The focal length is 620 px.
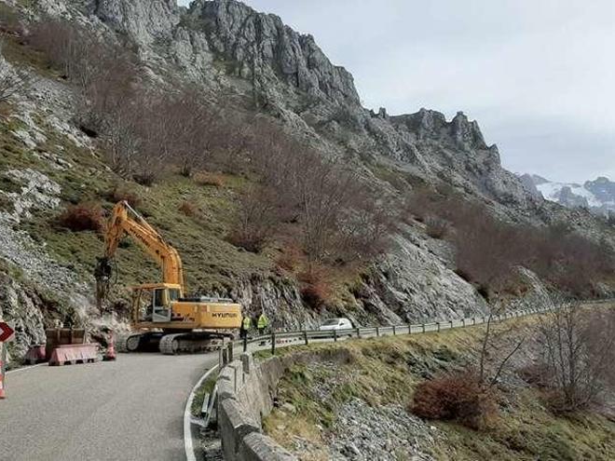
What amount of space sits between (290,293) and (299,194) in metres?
18.2

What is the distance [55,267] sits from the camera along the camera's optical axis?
86.4 ft

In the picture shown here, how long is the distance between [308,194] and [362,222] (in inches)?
228

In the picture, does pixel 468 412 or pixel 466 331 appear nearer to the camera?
pixel 468 412

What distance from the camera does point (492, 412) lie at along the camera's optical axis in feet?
94.4

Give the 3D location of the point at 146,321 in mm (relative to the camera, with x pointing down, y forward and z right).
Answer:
(3772, 25088, -6639)

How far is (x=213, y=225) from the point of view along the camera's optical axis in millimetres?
46800

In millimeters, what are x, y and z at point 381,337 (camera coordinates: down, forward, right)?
(6011, 34888, 4134)

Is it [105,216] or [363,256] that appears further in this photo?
[363,256]

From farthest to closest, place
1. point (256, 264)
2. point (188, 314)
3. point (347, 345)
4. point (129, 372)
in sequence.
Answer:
1. point (256, 264)
2. point (347, 345)
3. point (188, 314)
4. point (129, 372)

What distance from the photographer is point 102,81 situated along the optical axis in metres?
64.6

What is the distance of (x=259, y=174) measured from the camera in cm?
6967

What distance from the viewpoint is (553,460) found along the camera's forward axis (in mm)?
27404

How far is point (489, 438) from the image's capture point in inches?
1051

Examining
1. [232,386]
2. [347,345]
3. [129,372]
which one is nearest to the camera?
[232,386]

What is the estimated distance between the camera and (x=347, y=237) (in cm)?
5281

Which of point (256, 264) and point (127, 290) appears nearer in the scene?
point (127, 290)

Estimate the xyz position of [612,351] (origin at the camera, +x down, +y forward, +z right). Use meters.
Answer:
(8.87, 46.60, 22.29)

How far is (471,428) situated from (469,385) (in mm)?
2072

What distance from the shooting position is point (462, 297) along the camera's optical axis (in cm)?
6150

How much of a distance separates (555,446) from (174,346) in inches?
715

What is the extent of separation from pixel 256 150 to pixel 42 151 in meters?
36.9

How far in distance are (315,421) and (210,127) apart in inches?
2234
